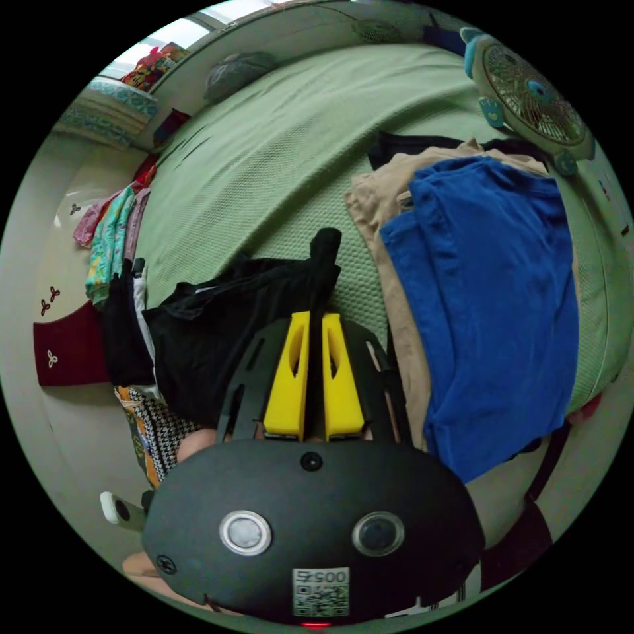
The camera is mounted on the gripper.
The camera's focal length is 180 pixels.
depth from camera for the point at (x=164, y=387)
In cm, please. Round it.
Roughly 38 cm.

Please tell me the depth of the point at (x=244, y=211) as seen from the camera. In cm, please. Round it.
Roughly 28 cm.

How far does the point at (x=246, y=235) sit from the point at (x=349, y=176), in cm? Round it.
Roughly 17 cm.

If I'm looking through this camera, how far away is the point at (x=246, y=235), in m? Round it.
Roughly 0.25 m.

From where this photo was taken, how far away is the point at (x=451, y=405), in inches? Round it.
Roughly 5 in.

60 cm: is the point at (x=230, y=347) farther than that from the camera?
Nope.

